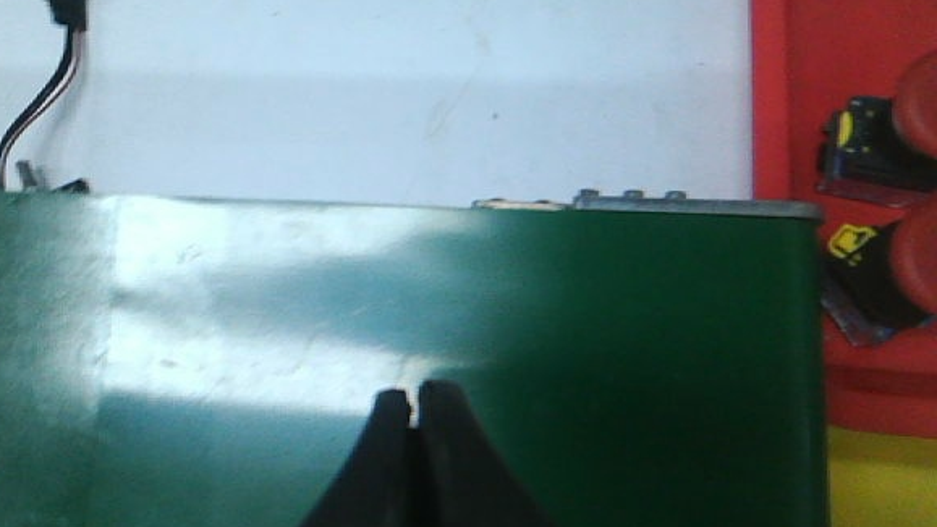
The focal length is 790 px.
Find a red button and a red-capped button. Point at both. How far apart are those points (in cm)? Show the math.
Red button: pixel (913, 246), depth ≈ 24.4 cm
Red-capped button: pixel (916, 88), depth ≈ 25.2 cm
Gap in the image plane ≈ 5.0 cm
Depth gap = 25.2 − 24.4 = 0.8 cm
Straight-line distance = √(gap in the image plane² + depth gap²) = √(5.0² + 0.8²) = 5.1 cm
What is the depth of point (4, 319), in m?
0.27
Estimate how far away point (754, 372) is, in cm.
24.6
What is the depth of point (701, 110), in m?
0.33
